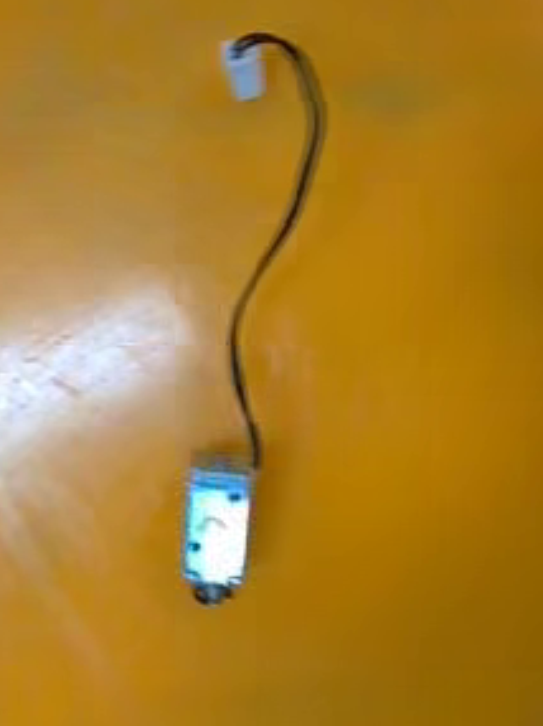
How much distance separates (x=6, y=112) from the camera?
0.17 metres

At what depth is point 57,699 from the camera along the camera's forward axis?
180 mm

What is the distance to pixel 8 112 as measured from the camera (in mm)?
174

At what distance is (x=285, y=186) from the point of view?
0.574 feet

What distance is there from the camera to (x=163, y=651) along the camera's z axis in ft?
0.59

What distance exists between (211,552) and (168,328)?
40 millimetres

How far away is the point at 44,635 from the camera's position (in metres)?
0.18

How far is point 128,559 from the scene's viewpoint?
0.18 metres

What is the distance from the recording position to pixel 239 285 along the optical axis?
6.92 inches

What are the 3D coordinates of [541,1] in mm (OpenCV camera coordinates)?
(44, -58, 174)

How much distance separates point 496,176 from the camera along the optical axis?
175 mm

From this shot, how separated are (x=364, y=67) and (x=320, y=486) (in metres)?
0.07

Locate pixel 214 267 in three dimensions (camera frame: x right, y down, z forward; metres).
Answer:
(-0.010, -0.016, 0.175)

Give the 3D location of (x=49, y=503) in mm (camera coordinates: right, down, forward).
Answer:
(-40, 26, 177)

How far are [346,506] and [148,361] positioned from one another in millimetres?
43

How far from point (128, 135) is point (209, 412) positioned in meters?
0.05

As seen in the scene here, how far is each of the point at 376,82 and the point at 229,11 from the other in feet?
0.09

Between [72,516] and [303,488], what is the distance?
0.04 m
